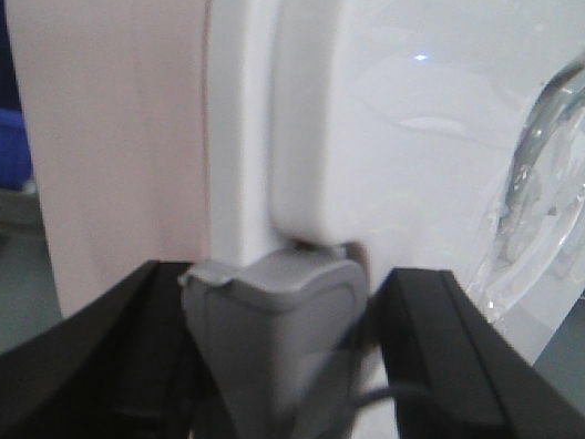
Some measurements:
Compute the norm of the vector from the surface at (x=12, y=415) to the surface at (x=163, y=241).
about 55 millimetres
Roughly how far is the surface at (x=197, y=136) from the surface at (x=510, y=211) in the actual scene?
about 164 millimetres
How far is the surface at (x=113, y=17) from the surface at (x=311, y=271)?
about 58 millimetres
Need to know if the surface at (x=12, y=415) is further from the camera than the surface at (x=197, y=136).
no
